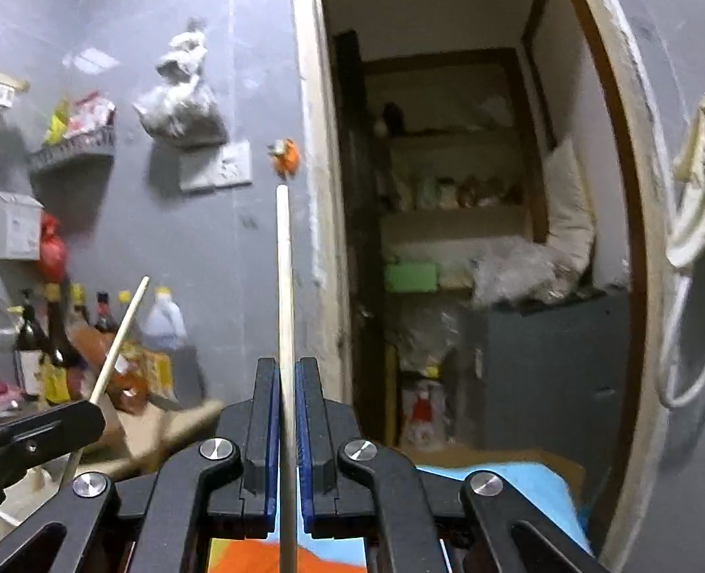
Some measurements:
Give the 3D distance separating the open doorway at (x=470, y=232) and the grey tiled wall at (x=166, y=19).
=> The estimated distance from the grey tiled wall at (x=166, y=19) to the open doorway at (x=470, y=232) is 163.5 centimeters.
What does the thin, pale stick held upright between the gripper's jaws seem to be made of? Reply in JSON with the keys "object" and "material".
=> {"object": "thin pale stick", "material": "wood or bamboo"}
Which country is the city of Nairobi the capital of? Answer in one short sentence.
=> Nairobi is the capital of Kenya.
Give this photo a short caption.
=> Robot gripper holding a thin stick upright
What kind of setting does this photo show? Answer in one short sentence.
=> It shows a cluttered indoor room, probably a kitchen, next to a storage area.
